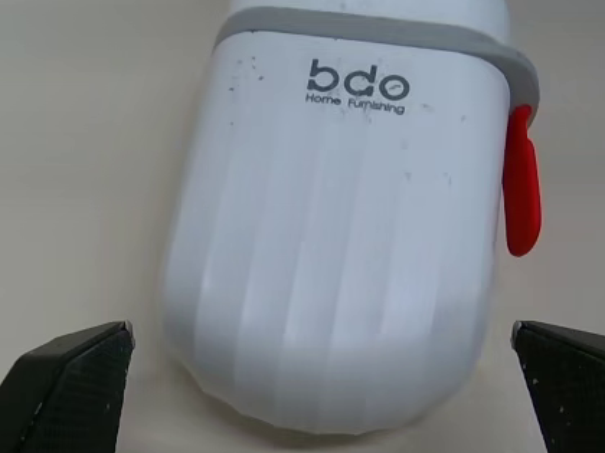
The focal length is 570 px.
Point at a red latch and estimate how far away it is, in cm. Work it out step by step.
Location: (522, 167)
Opposite edges: (515, 109), (527, 254)
Span in pixels = √((527 − 515)² + (254 − 109)²) = 145 px
Physical span ≈ 3.0 cm
Distance from the camera = focal length × physical span ÷ span in pixels = 570 × 3.0 ÷ 145 = 11.8 cm
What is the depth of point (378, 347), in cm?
9.2
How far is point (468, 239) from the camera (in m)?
0.10
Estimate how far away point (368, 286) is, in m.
0.09
